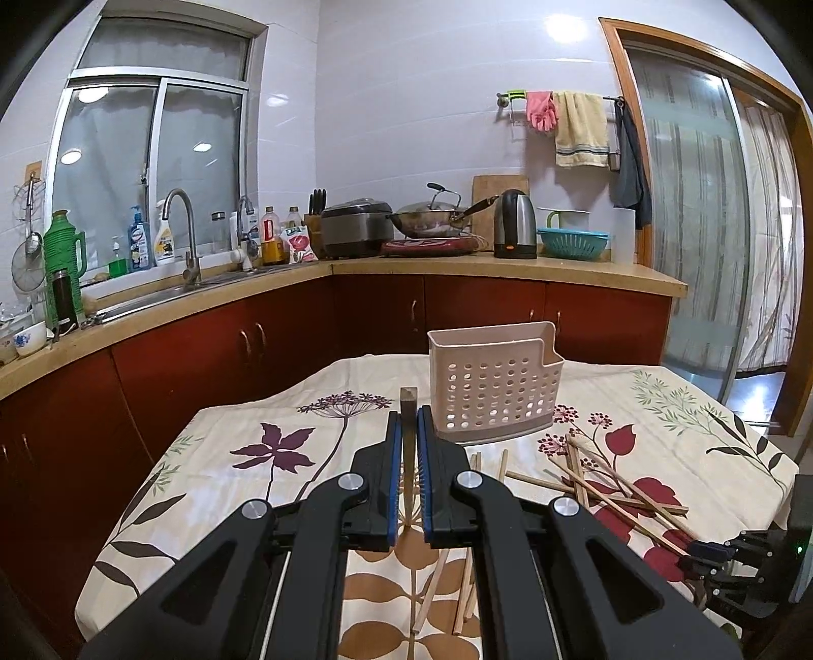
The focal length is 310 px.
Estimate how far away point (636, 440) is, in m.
0.355
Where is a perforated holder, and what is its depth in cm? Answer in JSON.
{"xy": [495, 376], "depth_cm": 37.6}
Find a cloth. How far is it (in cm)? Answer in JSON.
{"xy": [583, 143], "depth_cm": 90.6}
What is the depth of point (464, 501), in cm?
7.5
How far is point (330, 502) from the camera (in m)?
0.070
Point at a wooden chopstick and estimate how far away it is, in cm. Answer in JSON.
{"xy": [514, 475], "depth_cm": 33.6}
